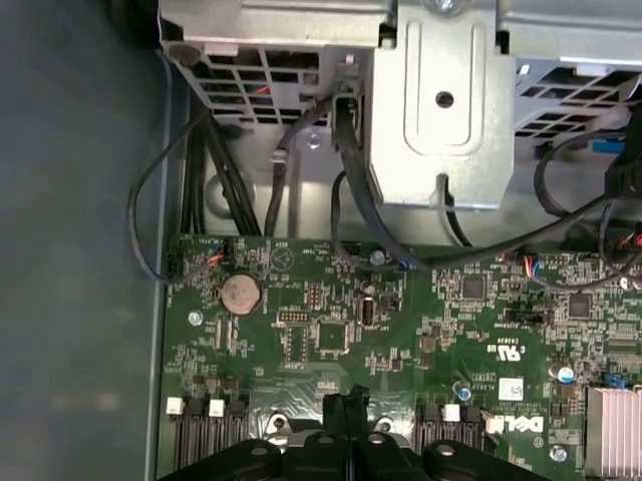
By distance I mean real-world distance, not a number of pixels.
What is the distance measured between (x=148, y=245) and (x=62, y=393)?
80 millimetres

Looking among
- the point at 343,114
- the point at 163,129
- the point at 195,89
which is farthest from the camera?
the point at 163,129

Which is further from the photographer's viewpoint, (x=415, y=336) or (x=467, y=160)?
(x=415, y=336)

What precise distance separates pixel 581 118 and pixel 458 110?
10.0 centimetres

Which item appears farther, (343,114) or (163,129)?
(163,129)

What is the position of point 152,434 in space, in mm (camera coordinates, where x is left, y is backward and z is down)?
(86, -203, 97)

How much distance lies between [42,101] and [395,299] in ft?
0.556

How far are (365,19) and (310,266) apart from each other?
0.119 meters

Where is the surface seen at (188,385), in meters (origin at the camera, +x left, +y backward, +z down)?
(0.070, -0.209, 0.074)

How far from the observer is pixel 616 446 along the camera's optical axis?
7.98 inches

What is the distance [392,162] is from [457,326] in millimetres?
118

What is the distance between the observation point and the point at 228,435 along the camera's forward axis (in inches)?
8.09

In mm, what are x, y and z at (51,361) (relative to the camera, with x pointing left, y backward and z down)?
(84, -123, 36)

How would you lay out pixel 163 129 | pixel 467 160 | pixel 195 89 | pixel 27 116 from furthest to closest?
pixel 163 129 > pixel 195 89 > pixel 467 160 > pixel 27 116

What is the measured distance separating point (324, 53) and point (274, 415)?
17.4 centimetres

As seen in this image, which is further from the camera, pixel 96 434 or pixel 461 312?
pixel 461 312

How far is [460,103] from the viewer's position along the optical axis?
132mm

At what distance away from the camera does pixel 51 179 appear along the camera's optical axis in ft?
0.387

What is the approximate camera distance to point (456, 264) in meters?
0.203

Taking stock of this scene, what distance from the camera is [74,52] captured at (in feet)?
0.415

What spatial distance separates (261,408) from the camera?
0.209 metres

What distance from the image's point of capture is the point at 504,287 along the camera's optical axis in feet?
0.701

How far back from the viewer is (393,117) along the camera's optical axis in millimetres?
132
